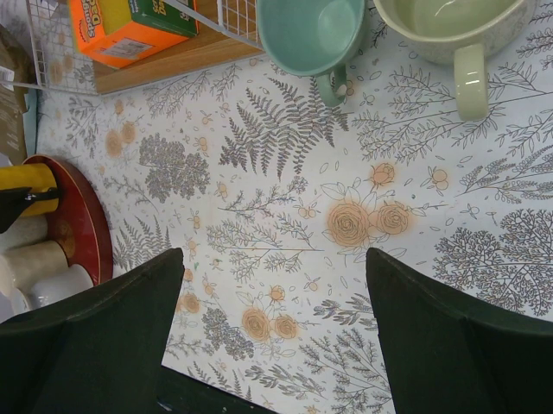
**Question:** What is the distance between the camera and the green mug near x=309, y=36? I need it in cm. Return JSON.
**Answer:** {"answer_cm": 29.1}

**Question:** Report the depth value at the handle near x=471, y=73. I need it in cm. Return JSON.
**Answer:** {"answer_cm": 18.0}

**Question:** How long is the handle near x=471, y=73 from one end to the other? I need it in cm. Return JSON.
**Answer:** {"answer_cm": 3.9}

